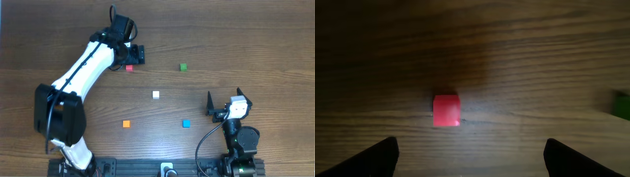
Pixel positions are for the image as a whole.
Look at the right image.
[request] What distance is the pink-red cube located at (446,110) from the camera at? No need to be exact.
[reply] 0.15 m
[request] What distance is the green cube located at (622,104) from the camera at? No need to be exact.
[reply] 0.20 m
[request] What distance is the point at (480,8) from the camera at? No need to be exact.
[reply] 0.17 m
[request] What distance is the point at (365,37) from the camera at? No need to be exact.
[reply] 0.16 m
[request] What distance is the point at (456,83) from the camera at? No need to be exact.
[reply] 0.18 m
